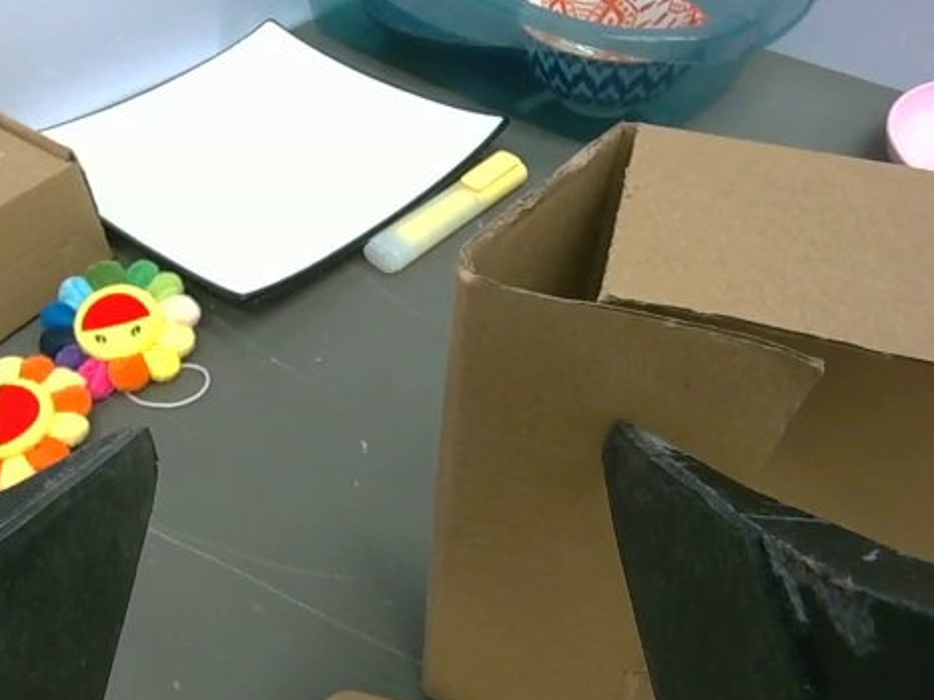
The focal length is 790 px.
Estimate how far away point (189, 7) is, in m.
0.592
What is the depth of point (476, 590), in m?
0.198
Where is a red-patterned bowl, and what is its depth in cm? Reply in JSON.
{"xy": [598, 81], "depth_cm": 46.5}
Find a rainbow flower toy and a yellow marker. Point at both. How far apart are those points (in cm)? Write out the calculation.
Rainbow flower toy: at (117, 325), depth ≈ 35.7 cm
Yellow marker: at (393, 249), depth ≈ 40.7 cm
Difference in the image plane ≈ 13.4 cm
Depth difference = 40.7 − 35.7 = 5.0 cm
Distance = √(difference in the image plane² + depth difference²) = √(13.4² + 5.0²) = 14.3 cm
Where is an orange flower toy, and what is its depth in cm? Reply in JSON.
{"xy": [15, 416], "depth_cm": 31.9}
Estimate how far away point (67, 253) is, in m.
0.388
